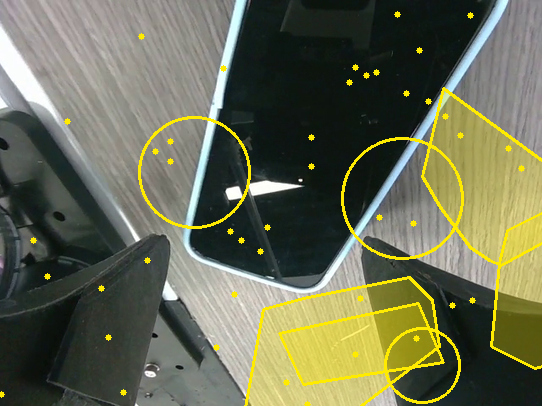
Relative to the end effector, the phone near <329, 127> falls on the right.
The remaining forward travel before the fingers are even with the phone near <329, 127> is 2 centimeters.
